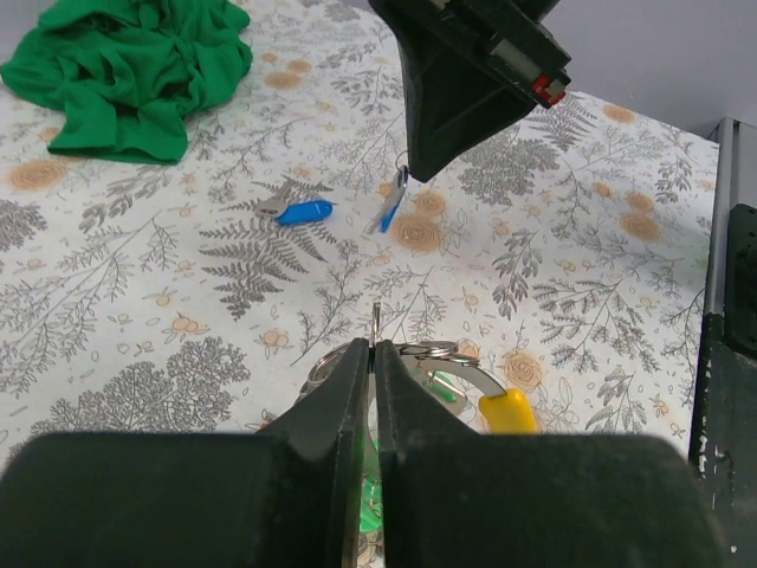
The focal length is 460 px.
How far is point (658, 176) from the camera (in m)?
0.489
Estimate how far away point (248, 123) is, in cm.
45.1
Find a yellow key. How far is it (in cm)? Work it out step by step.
Position in the image: (509, 413)
Edge pixels: (487, 420), (531, 408)
Apparent span = sqrt((531 - 487)**2 + (420 - 408)**2) = 46 px
Real span ~ 1.7 cm
Depth = focal length * real span / apparent span = 460 * 1.7 / 46 = 17.0 cm
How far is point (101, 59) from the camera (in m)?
0.410
